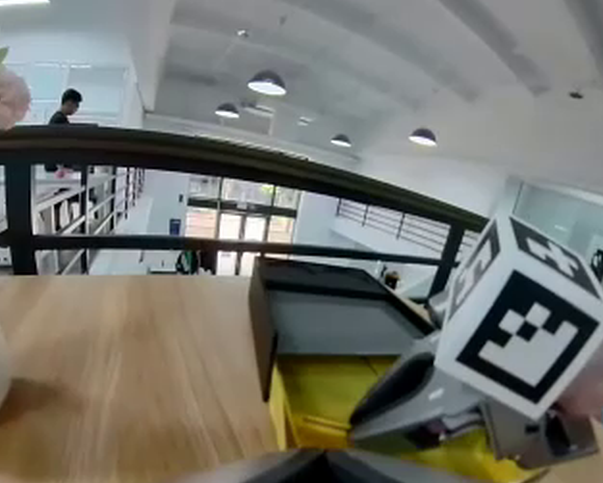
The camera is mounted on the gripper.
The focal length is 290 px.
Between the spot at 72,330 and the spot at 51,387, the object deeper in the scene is the spot at 72,330.
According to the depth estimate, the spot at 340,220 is 808.2 centimetres from the camera.
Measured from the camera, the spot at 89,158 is 53.1 centimetres away.
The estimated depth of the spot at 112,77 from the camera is 441.6 centimetres.
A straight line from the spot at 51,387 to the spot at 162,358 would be 11.7 centimetres long.
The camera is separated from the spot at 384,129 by 714.2 centimetres.
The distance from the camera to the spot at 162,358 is 28.3 centimetres.
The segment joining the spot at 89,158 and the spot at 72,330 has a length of 39.8 centimetres.
